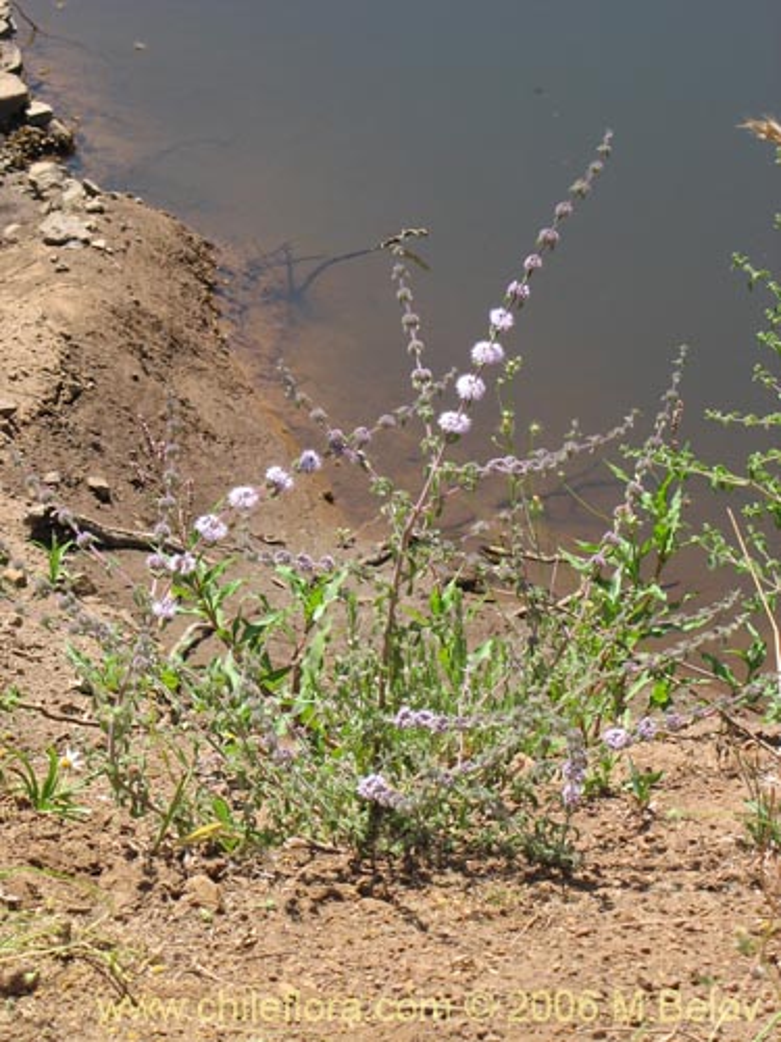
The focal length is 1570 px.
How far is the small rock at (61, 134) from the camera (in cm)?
873.4
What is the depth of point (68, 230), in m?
7.352
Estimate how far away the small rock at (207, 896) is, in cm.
330.9
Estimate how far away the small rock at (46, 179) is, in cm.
787.1
